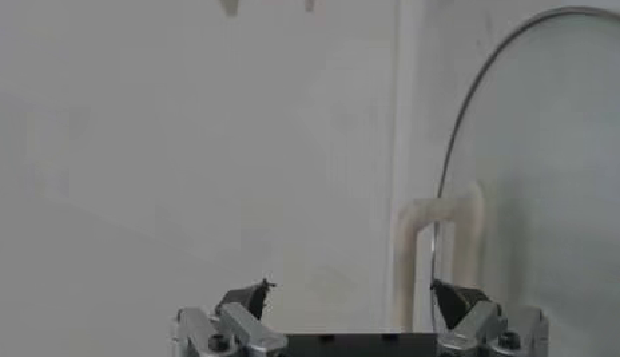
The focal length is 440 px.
point (185, 222) camera range (cm) = 58.6
point (24, 90) camera range (cm) = 56.1
point (330, 6) camera range (cm) = 60.7
point (118, 277) camera range (cm) = 57.2
point (166, 306) camera range (cm) = 58.4
point (239, 175) camera range (cm) = 59.6
point (332, 238) observed depth (cm) = 60.3
